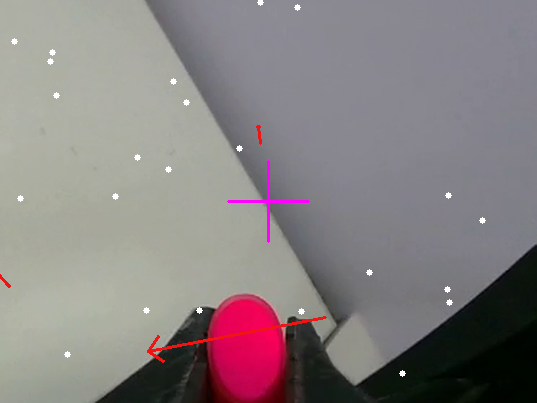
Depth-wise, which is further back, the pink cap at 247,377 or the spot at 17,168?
The spot at 17,168

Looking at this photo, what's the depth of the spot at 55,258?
0.558 m

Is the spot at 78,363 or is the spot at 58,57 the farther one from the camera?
The spot at 58,57

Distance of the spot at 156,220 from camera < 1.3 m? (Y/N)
Y

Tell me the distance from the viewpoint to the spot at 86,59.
0.720 m

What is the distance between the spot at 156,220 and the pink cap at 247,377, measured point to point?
0.592 m

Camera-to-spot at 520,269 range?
0.170 m

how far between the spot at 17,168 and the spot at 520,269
0.523 m

